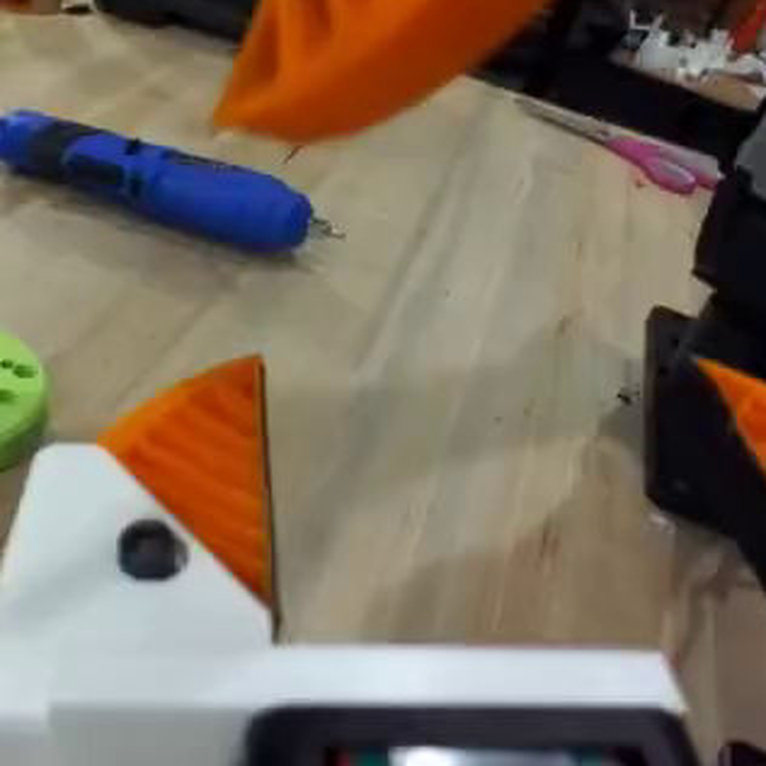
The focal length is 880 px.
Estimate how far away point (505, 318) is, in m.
0.557
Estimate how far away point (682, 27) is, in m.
1.849
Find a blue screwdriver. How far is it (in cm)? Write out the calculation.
Position in the image: (219, 199)
Edges: (154, 219), (174, 151)
Apparent size = √((174 - 154)² + (219 - 151)²) = 71 px
True size ≈ 4.3 cm
Depth = focal length · true size / apparent size = 880 · 4.3 / 71 = 53.3 cm
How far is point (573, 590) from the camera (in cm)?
38.1
